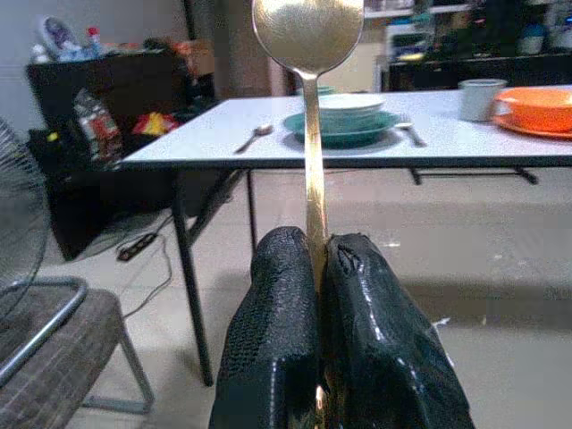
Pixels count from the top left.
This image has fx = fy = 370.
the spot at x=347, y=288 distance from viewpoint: 7.2 centimetres.
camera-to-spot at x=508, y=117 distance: 68.5 centimetres.
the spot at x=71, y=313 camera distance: 68.0 centimetres.
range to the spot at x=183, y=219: 74.8 centimetres.
